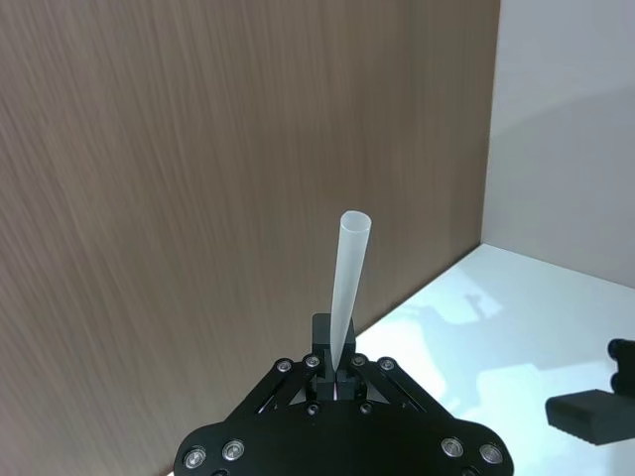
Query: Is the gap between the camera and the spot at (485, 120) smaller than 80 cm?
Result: yep
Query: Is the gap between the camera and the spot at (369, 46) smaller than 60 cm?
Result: yep
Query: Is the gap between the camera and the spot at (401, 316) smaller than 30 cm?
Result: nope
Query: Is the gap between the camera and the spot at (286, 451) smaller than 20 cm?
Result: yep
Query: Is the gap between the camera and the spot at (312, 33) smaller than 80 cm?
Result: yep
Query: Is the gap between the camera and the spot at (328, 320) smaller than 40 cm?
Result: yep
